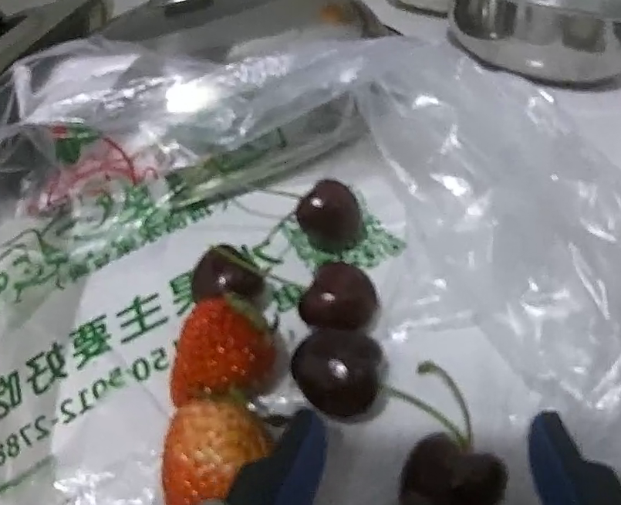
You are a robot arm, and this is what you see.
By my estimate, the surface at (83,284) is twenty-one centimetres from the camera.
By my estimate, the surface at (435,260) is eighteen centimetres from the camera.
By my estimate, the surface at (400,405) is fourteen centimetres from the camera.
By my estimate, the surface at (39,421) is sixteen centimetres from the camera.
By my estimate, the surface at (209,446) is eleven centimetres from the camera.
By my estimate, the surface at (595,114) is twenty-six centimetres from the camera.
